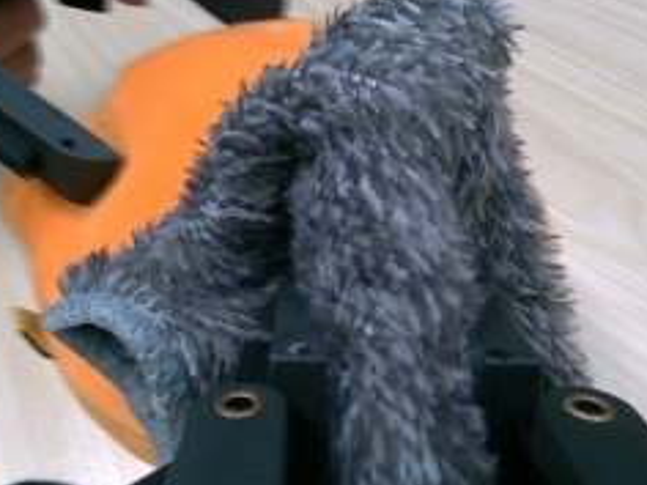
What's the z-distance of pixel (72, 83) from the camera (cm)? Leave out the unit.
34.3
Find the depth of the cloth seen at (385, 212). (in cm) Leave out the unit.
7.9
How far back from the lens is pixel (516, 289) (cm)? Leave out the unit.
10.1
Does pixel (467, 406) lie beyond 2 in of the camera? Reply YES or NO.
YES
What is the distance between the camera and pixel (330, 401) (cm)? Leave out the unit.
7.5
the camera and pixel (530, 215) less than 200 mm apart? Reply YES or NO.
YES
